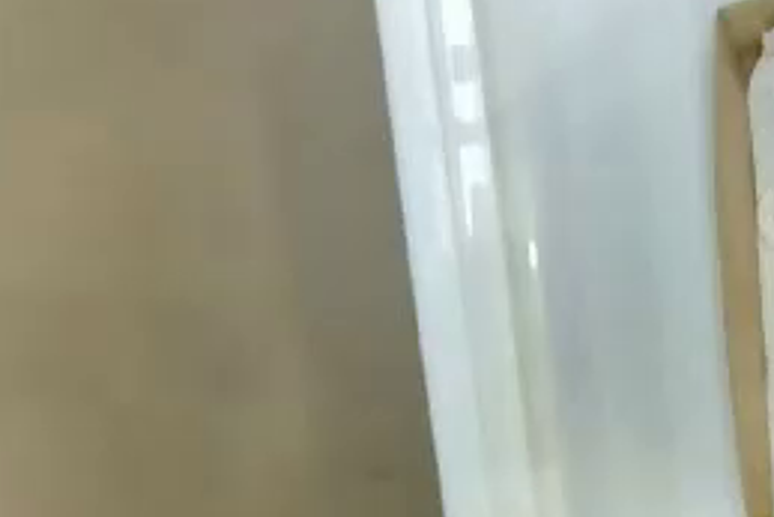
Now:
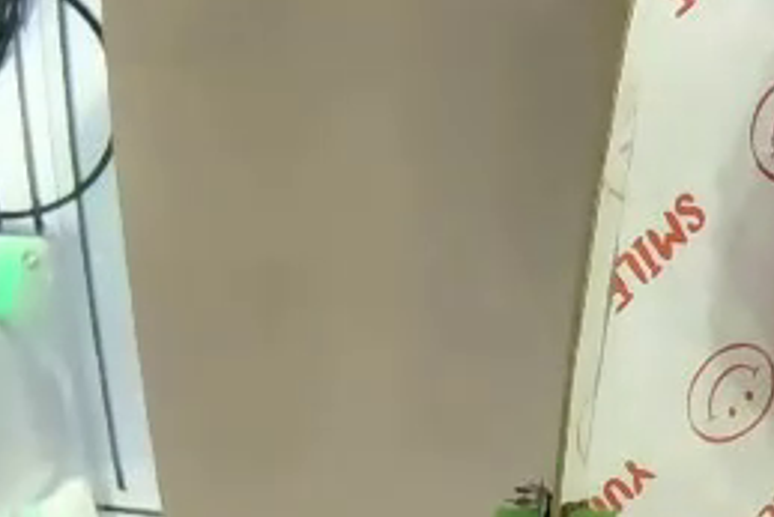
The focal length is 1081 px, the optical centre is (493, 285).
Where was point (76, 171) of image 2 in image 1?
out of view
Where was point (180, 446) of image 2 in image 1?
out of view
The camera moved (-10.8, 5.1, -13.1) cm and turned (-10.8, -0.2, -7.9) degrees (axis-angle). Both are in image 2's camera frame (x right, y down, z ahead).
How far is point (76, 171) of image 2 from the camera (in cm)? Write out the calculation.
Match in image 1: out of view, so can't triangulate
Depth ≈ 57.9 cm
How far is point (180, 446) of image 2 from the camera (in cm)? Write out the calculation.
Match in image 1: out of view, so can't triangulate
Depth ≈ 46.7 cm
